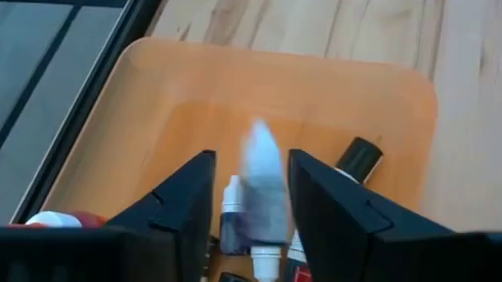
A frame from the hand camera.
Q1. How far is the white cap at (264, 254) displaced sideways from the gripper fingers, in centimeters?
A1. That's 1.3 centimeters right.

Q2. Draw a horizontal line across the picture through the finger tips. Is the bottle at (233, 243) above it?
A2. No.

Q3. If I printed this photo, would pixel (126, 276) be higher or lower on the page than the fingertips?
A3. In the photo, pixel (126, 276) appears lower than the fingertips.

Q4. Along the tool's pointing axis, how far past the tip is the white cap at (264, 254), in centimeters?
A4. Around 4.8 centimeters forward.

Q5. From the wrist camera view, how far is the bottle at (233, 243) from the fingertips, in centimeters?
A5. The bottle at (233, 243) is 9.9 centimeters away.

